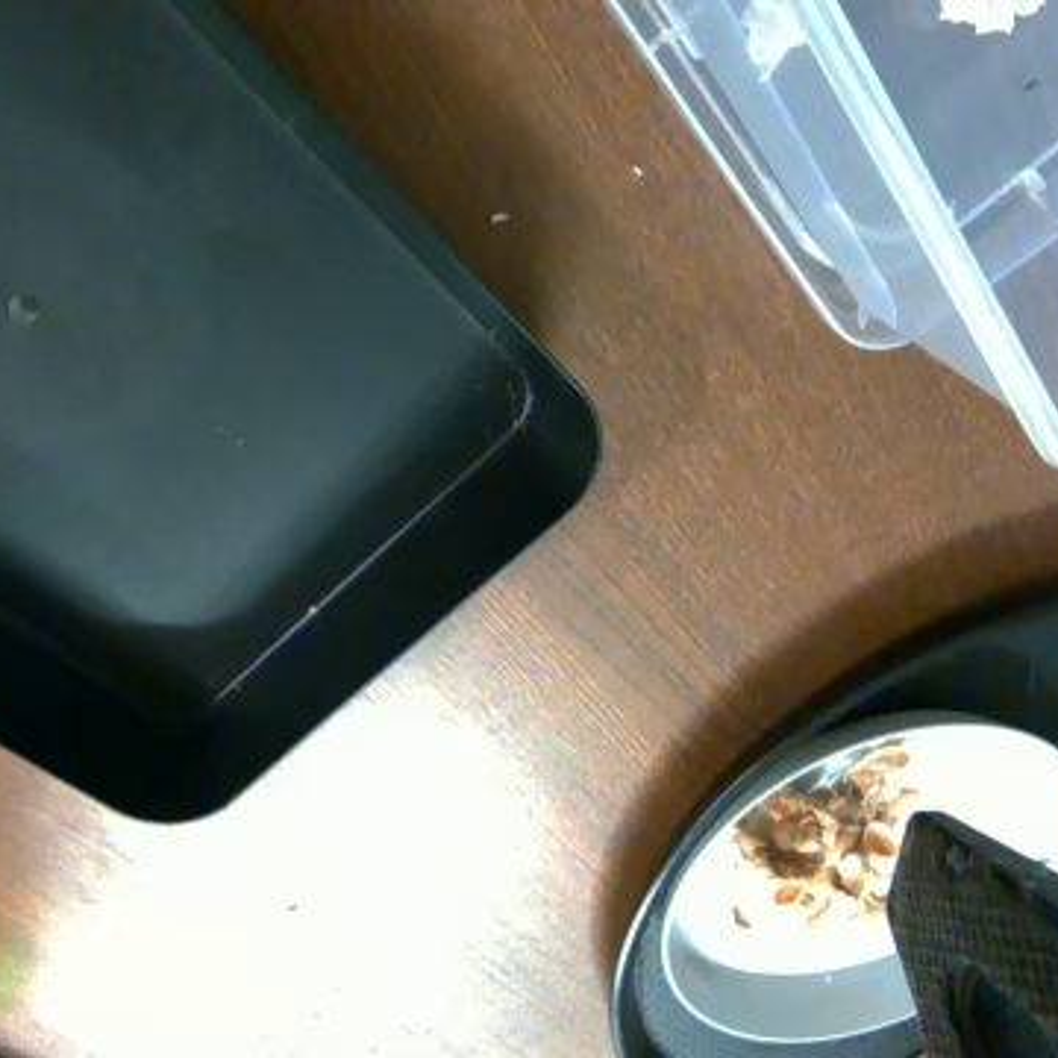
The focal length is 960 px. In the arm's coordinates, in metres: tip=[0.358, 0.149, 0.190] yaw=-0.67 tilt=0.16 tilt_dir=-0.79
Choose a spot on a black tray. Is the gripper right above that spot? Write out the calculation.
Black tray: pixel (1, 348)
Spot straight below the gripper: (327, 329)
Error right in the image ≈ -0.091 m
Error up in the image ≈ -0.002 m
Image right, in the arm's axes = (cos(yaw), sin(yaw)) = (cos(-0.67), sin(-0.67)) = (0.784, -0.621)
Image up, in the arm's axes = (-sin(yaw), cos(yaw)) = (0.621, 0.784)
Move = error right · image right + error up · image up = -0.091 · (0.784, -0.621) + (-0.002) · (0.621, 0.784) = (-0.073, 0.055) m
Target = tip + move = (0.358, 0.149) + (-0.073, 0.055) = (0.285, 0.204) m
Length of the move = √((-0.073)² + 0.055²) = 0.091 m
Lined up (within 0.02 m)? 0.091 ≥ 0.02, so no
